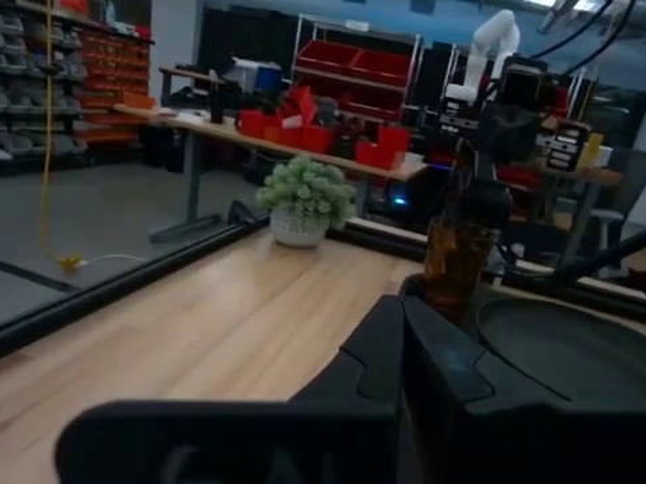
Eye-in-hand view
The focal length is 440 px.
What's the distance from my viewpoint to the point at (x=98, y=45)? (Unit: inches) approximately 156.9 in
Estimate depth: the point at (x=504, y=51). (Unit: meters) approximately 2.031 m
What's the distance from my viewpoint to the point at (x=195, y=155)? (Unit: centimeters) approximately 303.5 cm
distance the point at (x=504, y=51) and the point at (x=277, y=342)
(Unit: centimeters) approximately 209.2 cm
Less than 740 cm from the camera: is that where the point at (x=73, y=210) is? yep
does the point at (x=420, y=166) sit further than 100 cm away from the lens yep
